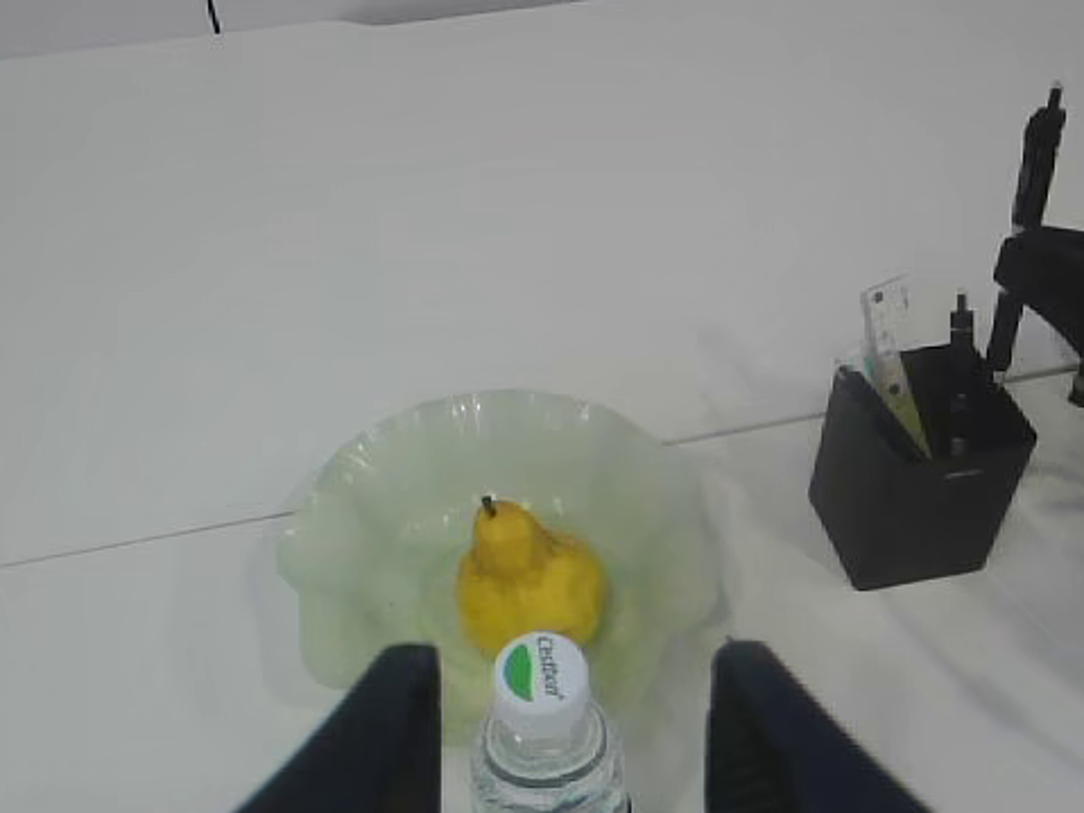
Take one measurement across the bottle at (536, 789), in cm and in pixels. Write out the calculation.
True span ≈ 5.2 cm
Opposite edges: (475, 798), (620, 778)
Span in pixels = √((620 − 475)² + (798 − 778)²) = 146 px
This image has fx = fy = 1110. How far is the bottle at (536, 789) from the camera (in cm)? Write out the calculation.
Depth = focal length × true span ÷ span in pixels = 1110 × 5.2 ÷ 146 = 39.5 cm
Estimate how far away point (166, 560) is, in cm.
61.8
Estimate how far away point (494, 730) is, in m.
0.374
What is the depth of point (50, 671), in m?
0.570
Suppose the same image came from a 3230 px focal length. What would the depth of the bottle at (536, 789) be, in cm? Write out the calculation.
Depth = focal length × true span ÷ span in pixels = 3230 × 5.2 ÷ 146 = 115.0 cm
